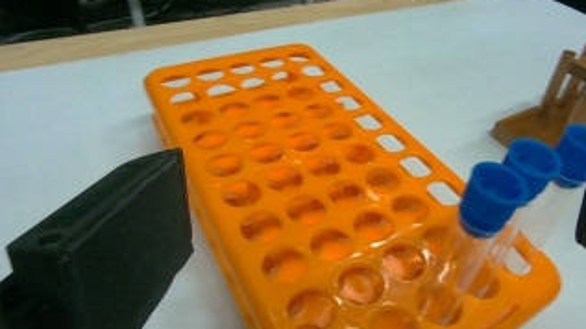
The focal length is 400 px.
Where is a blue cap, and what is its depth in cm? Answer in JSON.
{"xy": [496, 191], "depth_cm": 11.9}
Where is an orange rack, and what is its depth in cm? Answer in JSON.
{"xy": [324, 196], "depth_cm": 19.5}
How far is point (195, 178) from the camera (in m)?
0.20
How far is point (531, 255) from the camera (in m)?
0.18
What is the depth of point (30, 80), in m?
0.33
